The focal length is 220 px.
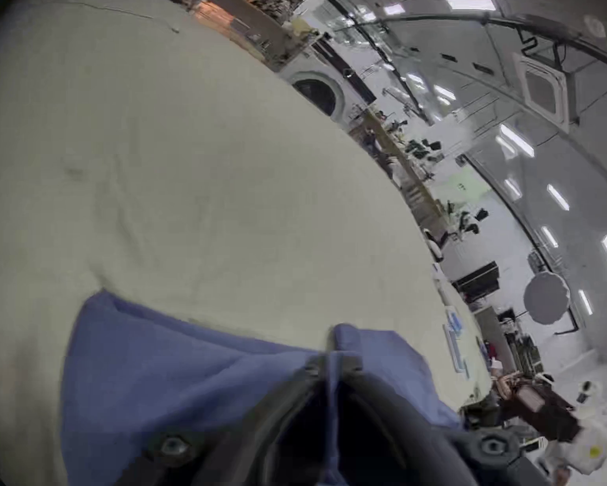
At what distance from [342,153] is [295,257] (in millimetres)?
547

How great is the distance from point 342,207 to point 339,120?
128.6 cm

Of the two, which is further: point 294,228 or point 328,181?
point 328,181

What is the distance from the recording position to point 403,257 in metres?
0.576

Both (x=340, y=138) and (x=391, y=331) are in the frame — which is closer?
(x=391, y=331)

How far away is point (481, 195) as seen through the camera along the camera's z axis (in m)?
3.864

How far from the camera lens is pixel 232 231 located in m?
0.203

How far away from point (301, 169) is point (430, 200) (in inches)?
82.38

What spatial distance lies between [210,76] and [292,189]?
0.923ft

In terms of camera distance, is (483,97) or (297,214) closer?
(297,214)

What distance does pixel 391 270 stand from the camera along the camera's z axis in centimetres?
45.5

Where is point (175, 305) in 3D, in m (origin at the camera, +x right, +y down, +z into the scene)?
(-0.086, 0.040, 0.132)

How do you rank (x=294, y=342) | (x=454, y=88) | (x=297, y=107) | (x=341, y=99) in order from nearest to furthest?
(x=294, y=342) → (x=297, y=107) → (x=341, y=99) → (x=454, y=88)

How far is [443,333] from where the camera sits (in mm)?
519

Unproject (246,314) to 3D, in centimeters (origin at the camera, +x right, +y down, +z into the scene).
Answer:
(-4.6, 5.6, 16.8)

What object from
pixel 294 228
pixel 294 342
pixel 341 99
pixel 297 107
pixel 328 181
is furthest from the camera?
pixel 341 99

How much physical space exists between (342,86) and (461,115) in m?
6.508

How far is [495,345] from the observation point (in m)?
2.275

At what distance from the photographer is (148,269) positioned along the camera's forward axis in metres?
0.130

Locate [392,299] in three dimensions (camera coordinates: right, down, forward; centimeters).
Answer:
(16.4, 10.5, 38.3)

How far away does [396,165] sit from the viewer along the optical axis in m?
4.248

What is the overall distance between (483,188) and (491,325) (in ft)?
10.266

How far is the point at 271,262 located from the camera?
0.219m
